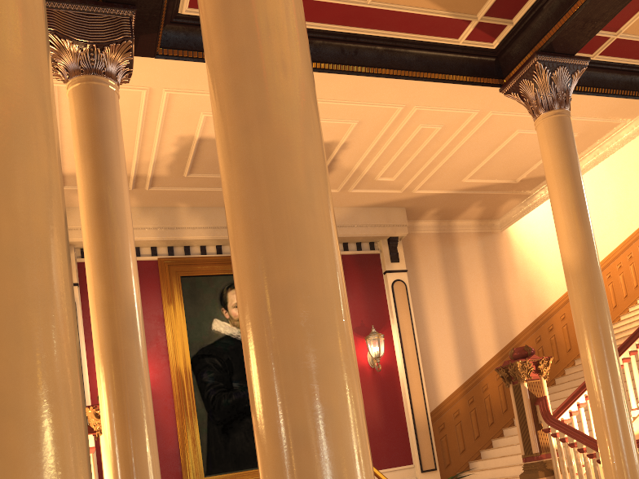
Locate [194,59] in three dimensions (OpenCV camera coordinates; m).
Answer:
(-1.07, -1.49, 6.62)

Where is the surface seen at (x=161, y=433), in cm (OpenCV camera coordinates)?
(-212, 263, 963)

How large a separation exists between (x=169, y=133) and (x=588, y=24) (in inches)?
180

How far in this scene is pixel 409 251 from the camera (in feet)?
39.7

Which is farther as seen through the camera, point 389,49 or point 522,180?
point 522,180

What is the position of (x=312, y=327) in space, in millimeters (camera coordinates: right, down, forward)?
(-19, 260, 2121)

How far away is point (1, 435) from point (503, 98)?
8378 mm

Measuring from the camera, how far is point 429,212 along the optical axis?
12.0m

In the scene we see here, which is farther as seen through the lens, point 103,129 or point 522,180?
point 522,180

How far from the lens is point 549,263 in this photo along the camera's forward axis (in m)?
12.9

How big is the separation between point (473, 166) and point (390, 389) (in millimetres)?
3563

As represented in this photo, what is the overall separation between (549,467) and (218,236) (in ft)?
18.8

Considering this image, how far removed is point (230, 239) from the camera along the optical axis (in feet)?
7.65

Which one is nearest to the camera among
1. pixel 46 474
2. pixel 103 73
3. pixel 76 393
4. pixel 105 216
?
pixel 46 474

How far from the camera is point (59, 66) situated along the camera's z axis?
5841mm

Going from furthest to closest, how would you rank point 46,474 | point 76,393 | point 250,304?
point 250,304 → point 76,393 → point 46,474

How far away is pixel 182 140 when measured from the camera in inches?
344

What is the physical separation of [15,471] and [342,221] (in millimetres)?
10200

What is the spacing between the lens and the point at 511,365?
7.47 m

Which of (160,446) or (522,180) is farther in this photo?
(522,180)

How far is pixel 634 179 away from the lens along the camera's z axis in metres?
14.3

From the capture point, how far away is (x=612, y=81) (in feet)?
26.7

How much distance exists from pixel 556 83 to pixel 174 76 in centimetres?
374
